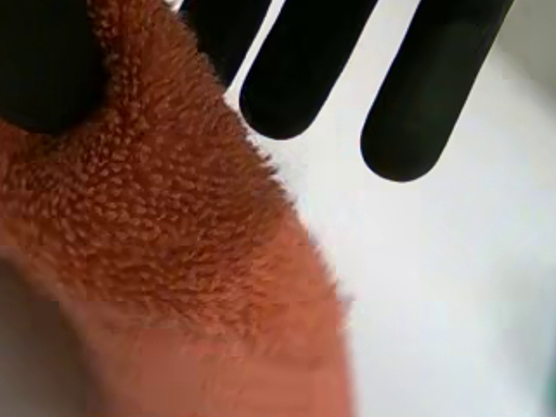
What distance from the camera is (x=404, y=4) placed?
0.544 metres

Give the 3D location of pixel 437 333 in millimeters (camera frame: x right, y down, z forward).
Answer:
(58, 46, 267)

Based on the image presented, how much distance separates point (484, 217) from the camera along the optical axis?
1.196 feet

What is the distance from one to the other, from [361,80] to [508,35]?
285 millimetres

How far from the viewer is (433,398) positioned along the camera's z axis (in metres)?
0.240

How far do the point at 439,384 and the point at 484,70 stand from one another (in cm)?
37.7

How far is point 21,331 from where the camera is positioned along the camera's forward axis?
14.9cm

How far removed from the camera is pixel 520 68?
2.031 ft

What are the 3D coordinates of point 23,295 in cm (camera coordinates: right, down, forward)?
(-5.9, 2.0, 15.3)

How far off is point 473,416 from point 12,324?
0.546ft

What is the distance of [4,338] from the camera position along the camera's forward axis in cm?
14.5

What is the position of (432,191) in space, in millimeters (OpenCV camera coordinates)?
(74, -9, 345)

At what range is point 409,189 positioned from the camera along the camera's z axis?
0.329 m

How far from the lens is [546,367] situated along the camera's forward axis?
0.996 ft

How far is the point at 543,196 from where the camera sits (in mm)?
447

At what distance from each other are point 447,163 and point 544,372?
0.123 metres
